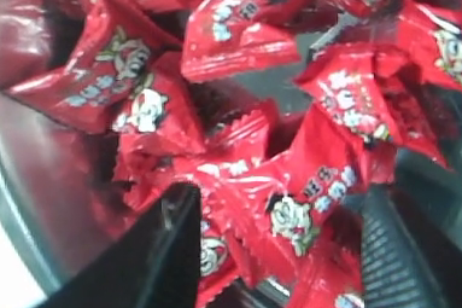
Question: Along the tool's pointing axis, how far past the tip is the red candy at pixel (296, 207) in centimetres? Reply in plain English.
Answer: It's 1.9 cm.

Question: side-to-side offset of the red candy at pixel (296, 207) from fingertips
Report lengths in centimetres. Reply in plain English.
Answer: 0.3 cm right to line up with the red candy at pixel (296, 207).

